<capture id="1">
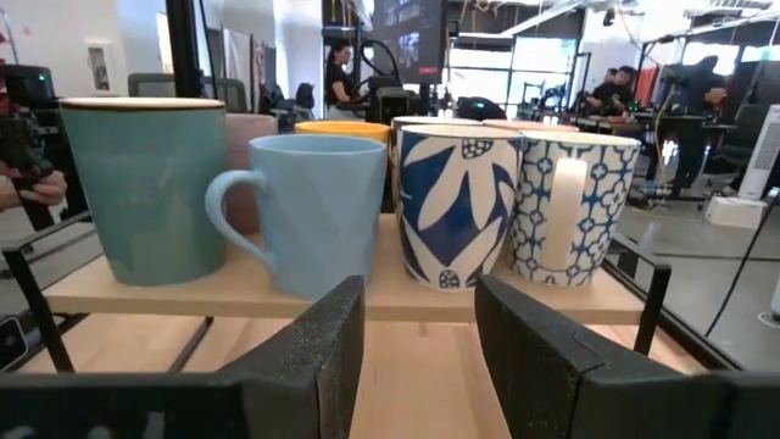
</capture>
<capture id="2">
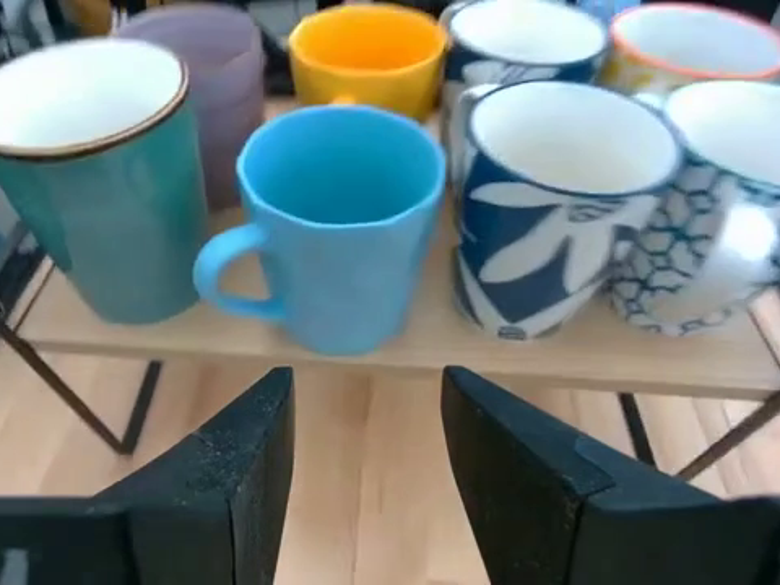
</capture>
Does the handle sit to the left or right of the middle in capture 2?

Left

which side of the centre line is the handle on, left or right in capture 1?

Right

